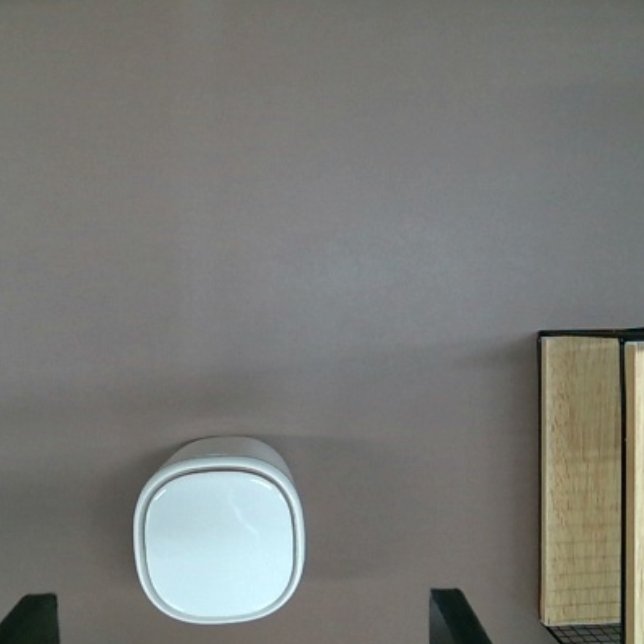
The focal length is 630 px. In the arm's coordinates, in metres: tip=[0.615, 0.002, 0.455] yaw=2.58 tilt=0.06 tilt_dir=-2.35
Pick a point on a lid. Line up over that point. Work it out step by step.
Lid: pixel (220, 534)
Where the gripper would land: (277, 392)
Gap right in the image ~ -0.044 m
Gap up in the image ~ -0.095 m
Image right, in the arm's axes = (cos(yaw), sin(yaw)) = (cos(2.58), sin(2.58)) = (-0.846, 0.533)
Image up, in the arm's axes = (-sin(yaw), cos(yaw)) = (-0.533, -0.846)
Move = gap right * image right + gap up * image up = -0.044 * (-0.846, 0.533) + (-0.095) * (-0.533, -0.846) = (0.088, 0.057) m
Goal = tip + move = (0.615, 0.002) + (0.088, 0.057) = (0.703, 0.059) m
Length of the move = sqrt(0.088**2 + 0.057**2) = 0.105 m
Already lined up (within 0.02 m)? 0.105 >= 0.02, so no
